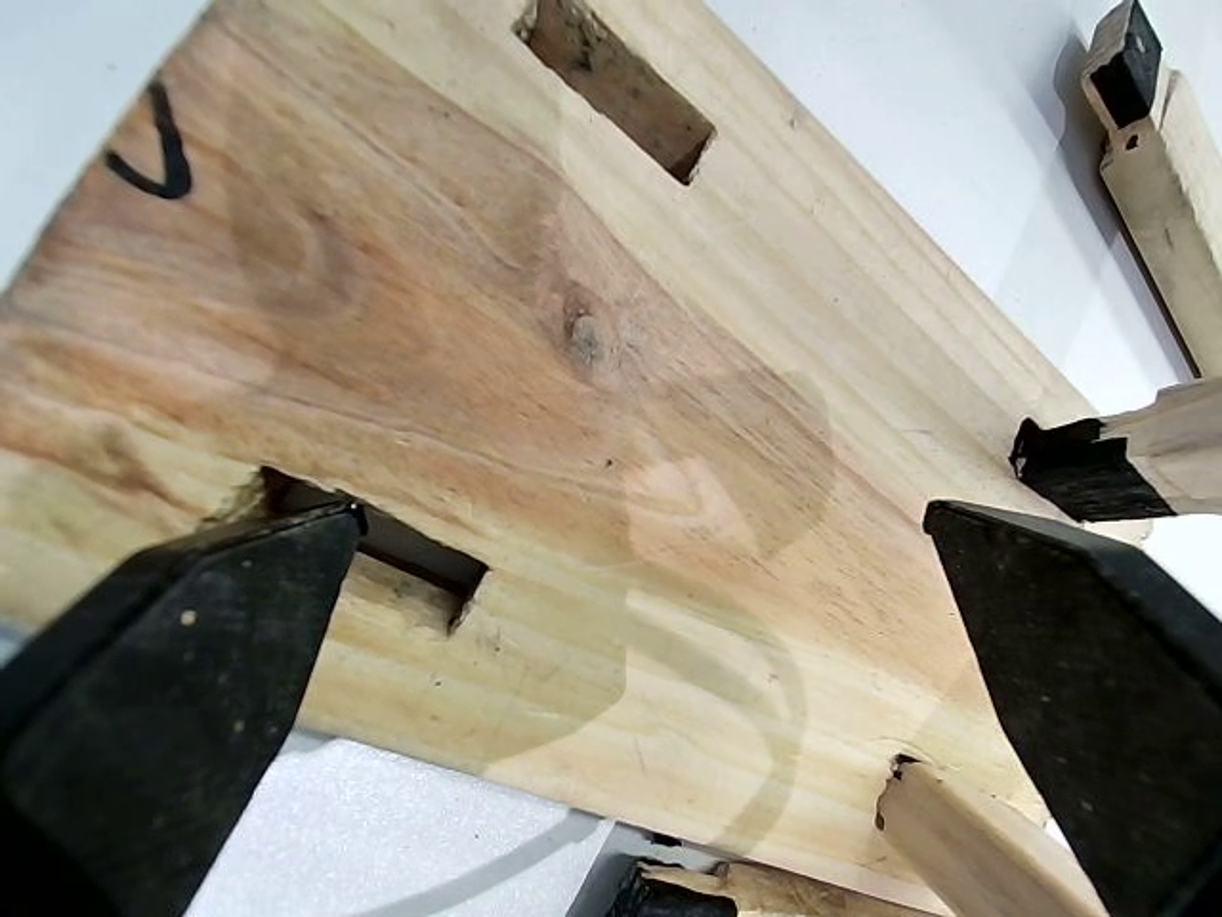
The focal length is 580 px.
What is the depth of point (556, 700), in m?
0.115
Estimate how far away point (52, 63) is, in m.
0.097
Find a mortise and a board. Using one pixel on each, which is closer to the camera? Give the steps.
Mortise: pixel (566, 37), depth ≈ 11.7 cm
Board: pixel (367, 258), depth ≈ 8.6 cm
Comparison: 8.6 < 11.7
Closer: board
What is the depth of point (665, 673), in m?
0.119
